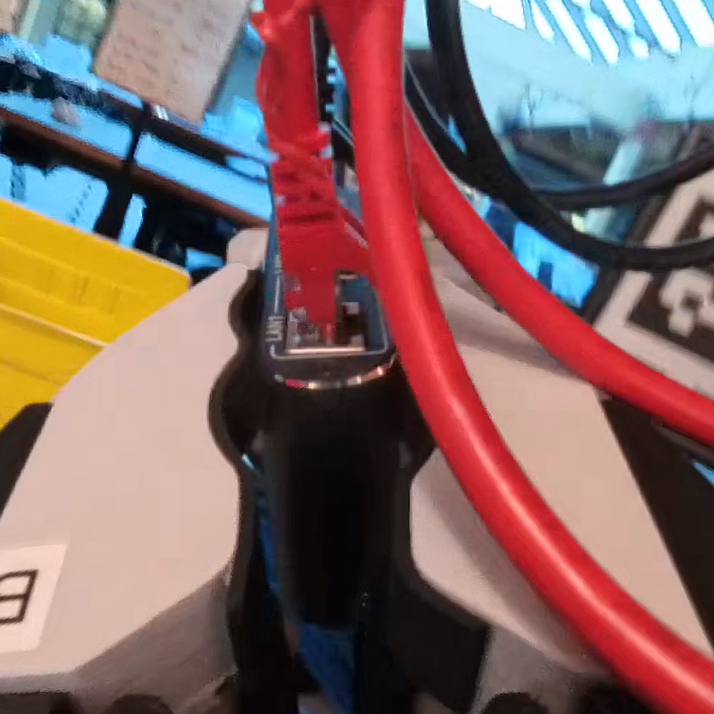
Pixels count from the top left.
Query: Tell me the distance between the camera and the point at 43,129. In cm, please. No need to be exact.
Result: That's 164 centimetres.
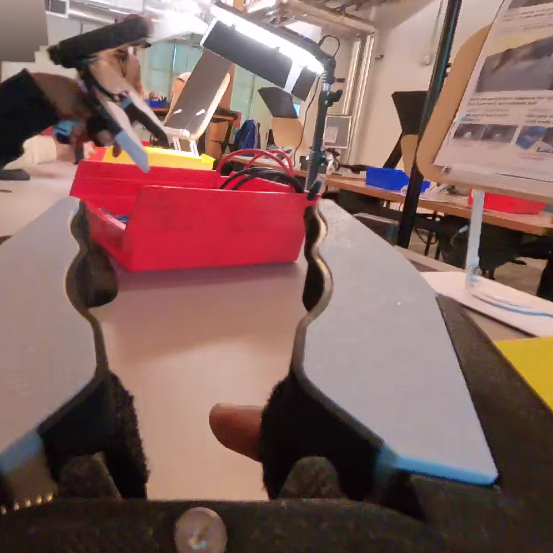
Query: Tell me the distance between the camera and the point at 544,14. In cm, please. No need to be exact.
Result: That's 61 centimetres.
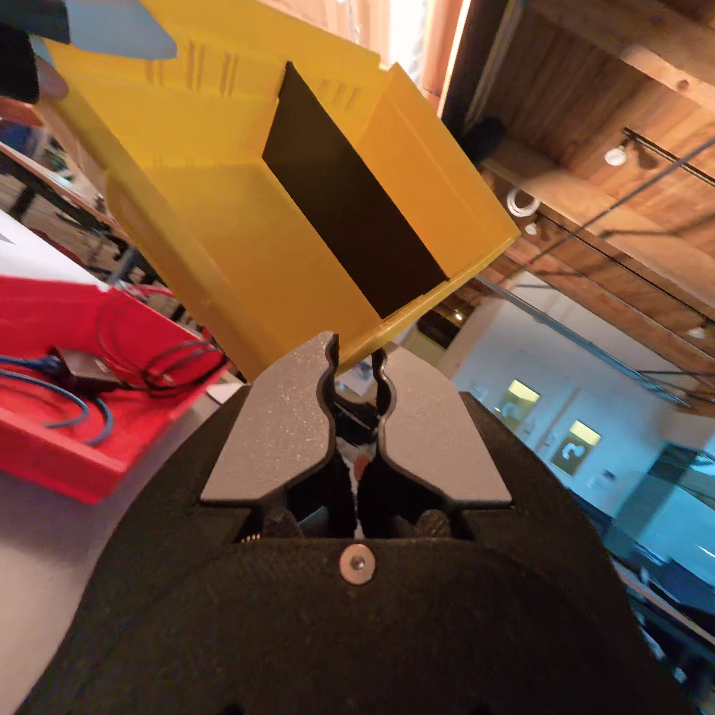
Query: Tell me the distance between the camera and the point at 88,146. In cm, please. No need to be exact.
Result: That's 12 centimetres.
